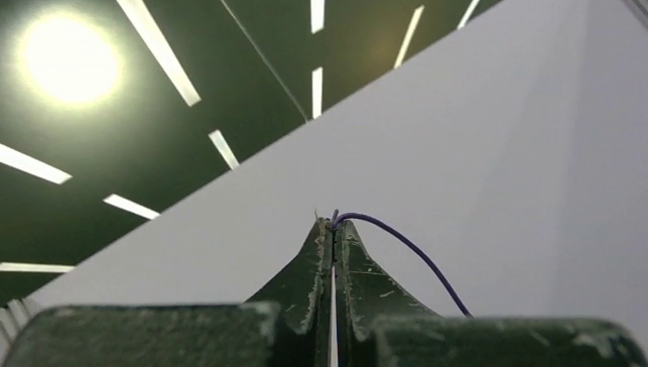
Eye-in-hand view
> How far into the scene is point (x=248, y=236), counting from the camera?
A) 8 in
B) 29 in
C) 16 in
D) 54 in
B
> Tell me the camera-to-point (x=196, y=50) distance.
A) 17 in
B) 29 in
B
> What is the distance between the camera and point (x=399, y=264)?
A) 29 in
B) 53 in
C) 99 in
A
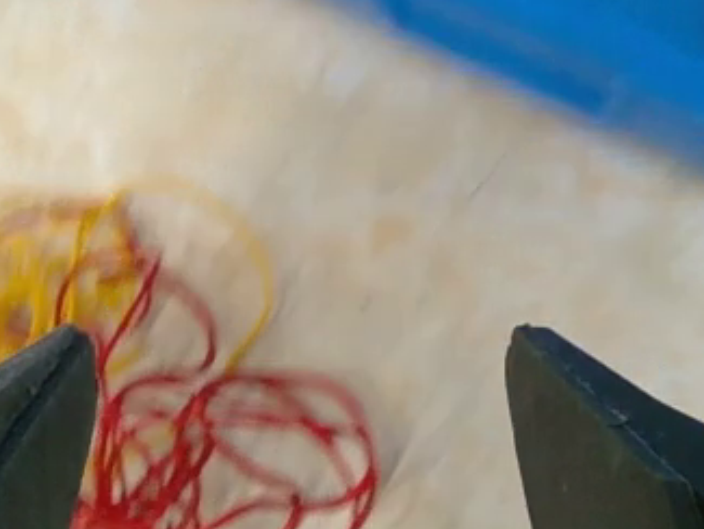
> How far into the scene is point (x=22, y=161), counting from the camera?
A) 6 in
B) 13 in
B
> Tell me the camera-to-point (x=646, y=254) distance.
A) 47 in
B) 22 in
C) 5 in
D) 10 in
D
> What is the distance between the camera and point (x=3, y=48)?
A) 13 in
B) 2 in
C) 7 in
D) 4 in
A
